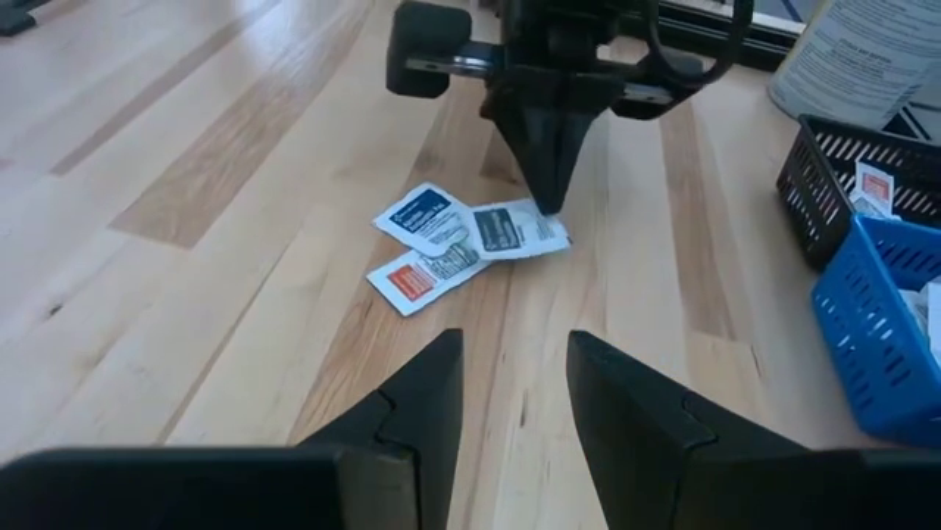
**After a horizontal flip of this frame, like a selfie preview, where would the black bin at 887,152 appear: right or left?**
left

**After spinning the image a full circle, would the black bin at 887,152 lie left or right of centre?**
right

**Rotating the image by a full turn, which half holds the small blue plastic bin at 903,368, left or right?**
right

